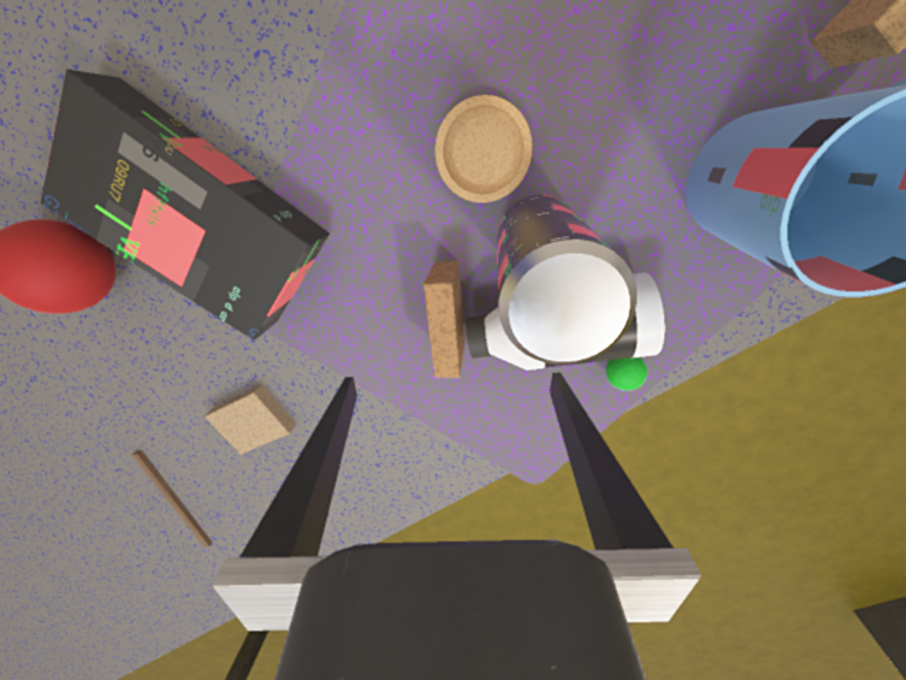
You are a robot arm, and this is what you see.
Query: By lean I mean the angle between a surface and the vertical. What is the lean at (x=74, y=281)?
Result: roughly 27°
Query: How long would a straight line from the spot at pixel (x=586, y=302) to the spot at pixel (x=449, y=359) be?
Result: roughly 131 mm
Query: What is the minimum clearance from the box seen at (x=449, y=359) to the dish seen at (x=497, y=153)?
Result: roughly 43 mm
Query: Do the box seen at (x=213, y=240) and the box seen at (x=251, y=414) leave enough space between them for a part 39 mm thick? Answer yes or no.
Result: yes
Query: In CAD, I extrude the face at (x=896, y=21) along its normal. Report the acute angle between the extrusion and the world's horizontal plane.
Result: roughly 90°
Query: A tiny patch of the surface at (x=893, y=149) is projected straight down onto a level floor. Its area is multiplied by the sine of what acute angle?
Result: roughly 2°
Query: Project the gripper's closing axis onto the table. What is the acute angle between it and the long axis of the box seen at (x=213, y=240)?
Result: roughly 39°
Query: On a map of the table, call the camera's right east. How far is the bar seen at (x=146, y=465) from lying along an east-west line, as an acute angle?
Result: roughly 77°
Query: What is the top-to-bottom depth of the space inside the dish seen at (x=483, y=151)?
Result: roughly 8 mm
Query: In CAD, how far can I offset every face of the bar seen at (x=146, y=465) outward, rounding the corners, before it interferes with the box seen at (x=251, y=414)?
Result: roughly 118 mm
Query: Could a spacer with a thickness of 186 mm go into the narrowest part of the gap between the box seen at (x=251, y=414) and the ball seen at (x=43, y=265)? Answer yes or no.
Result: no
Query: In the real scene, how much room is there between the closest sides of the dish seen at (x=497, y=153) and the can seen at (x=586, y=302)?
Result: roughly 8 mm
